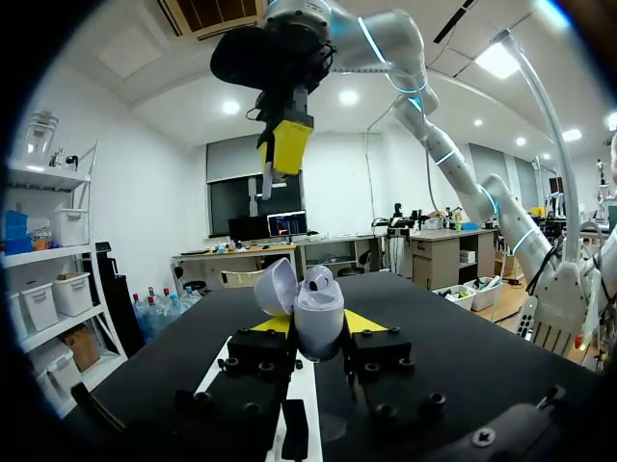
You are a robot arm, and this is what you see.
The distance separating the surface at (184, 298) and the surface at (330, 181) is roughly 7.9 ft.
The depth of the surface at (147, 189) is 5.6 ft.
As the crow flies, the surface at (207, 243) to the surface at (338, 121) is 8.9 ft.
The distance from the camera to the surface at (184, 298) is 4.8 ft.
